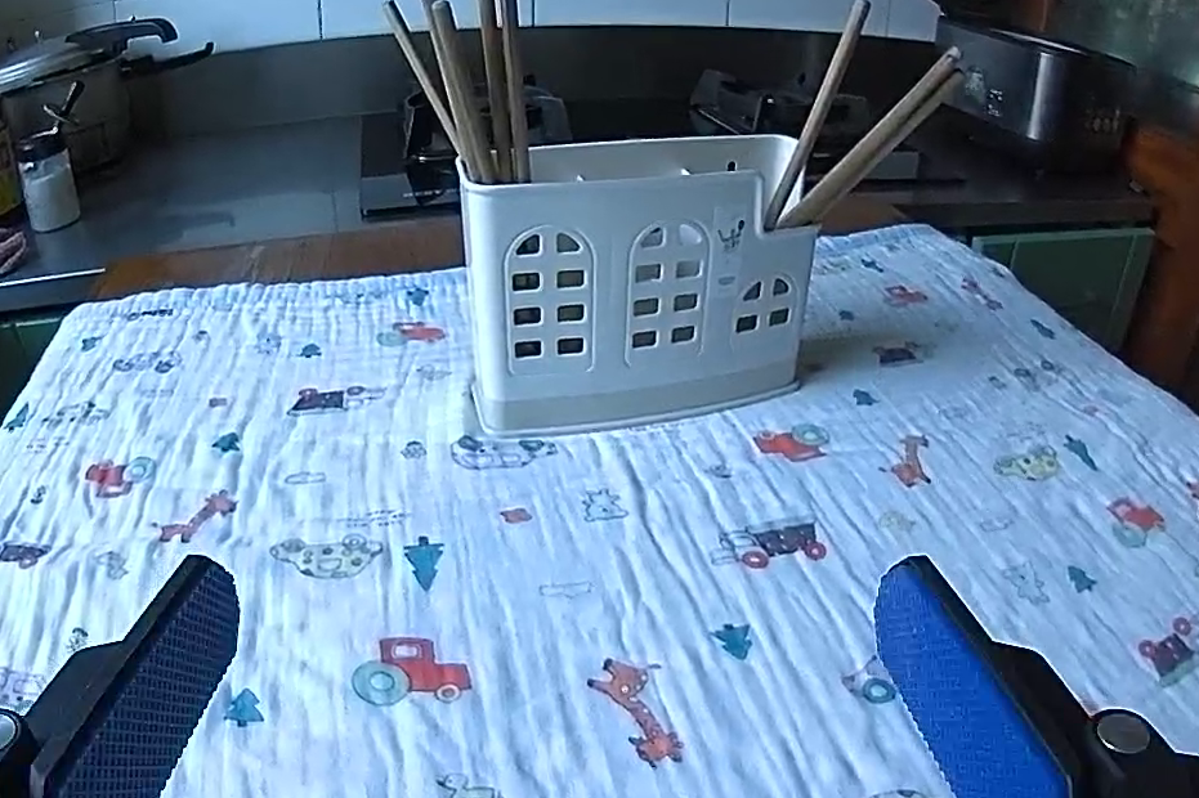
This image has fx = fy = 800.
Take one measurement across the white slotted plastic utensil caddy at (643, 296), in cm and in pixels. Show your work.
Physical size ~ 15.8 cm
Opposite edges: (635, 141), (651, 421)
Apparent size = sqrt((651 - 635)**2 + (421 - 141)**2) = 280 px
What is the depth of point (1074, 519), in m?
0.355
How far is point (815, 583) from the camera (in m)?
0.331
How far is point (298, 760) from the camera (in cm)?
25.2
